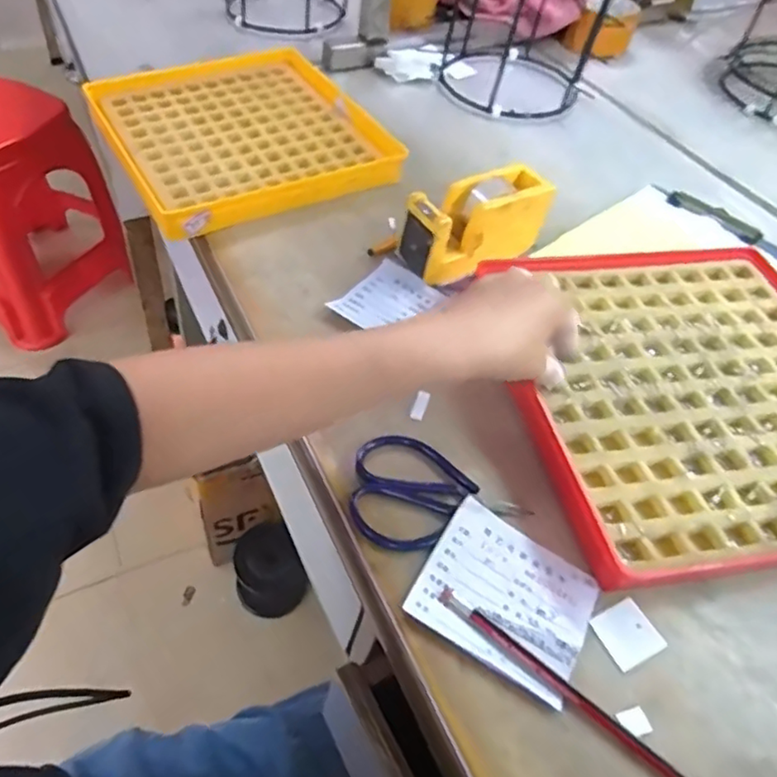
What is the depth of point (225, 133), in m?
0.660
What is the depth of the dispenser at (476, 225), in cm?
54.7
